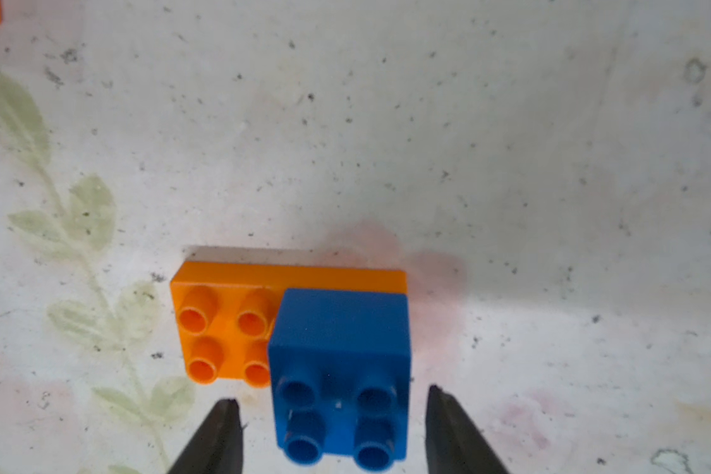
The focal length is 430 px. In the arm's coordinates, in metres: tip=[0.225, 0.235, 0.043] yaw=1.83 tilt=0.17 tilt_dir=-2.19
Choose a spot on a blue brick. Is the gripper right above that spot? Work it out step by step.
Blue brick: pixel (340, 332)
Going straight down, the gripper lands at: (332, 421)
Error right in the image ≈ 0.001 m
Error up in the image ≈ 0.017 m
Image right, in the arm's axes = (cos(yaw), sin(yaw)) = (cos(1.83), sin(1.83)) = (-0.256, 0.967)
Image up, in the arm's axes = (-sin(yaw), cos(yaw)) = (-0.967, -0.256)
Move = error right × image right + error up × image up = 0.001 × (-0.256, 0.967) + 0.017 × (-0.967, -0.256) = (-0.017, -0.003) m
New position = tip + move = (0.225, 0.235) + (-0.017, -0.003) = (0.208, 0.232) m
Distance to move = √((-0.017)² + (-0.003)²) = 0.017 m
Lined up (within 0.02 m)? 0.017 < 0.02, so yes
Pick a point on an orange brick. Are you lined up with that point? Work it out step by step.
Orange brick: pixel (221, 327)
Going straight down, the gripper lands at: (332, 421)
Error right in the image ≈ -0.033 m
Error up in the image ≈ 0.006 m
Image right, in the arm's axes = (cos(yaw), sin(yaw)) = (cos(1.83), sin(1.83)) = (-0.256, 0.967)
Image up, in the arm's axes = (-sin(yaw), cos(yaw)) = (-0.967, -0.256)
Move = error right × image right + error up × image up = -0.033 × (-0.256, 0.967) + 0.006 × (-0.967, -0.256) = (0.003, -0.033) m
New position = tip + move = (0.225, 0.235) + (0.003, -0.033) = (0.228, 0.202) m
Distance to move = √(0.003² + (-0.033)²) = 0.033 m
Lined up (within 0.02 m)? 0.033 ≥ 0.02, so no
